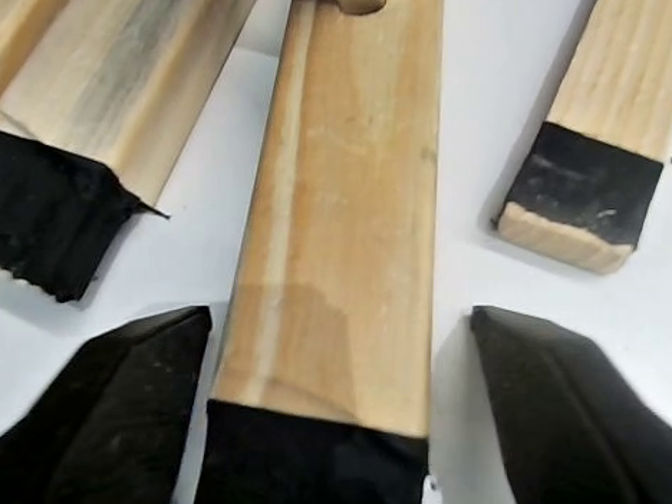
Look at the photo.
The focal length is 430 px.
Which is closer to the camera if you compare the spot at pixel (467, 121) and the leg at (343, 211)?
Closer: the leg at (343, 211)
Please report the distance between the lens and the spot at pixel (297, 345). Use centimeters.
7.7 centimeters from the camera.
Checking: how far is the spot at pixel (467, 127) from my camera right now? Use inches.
Maybe 4.8 inches.
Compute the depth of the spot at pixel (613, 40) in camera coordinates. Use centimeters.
I'd say 11.5 centimeters.
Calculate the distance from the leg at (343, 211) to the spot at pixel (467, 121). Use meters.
approx 0.056 meters
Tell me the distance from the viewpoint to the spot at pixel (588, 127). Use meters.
Estimated at 0.105 meters.
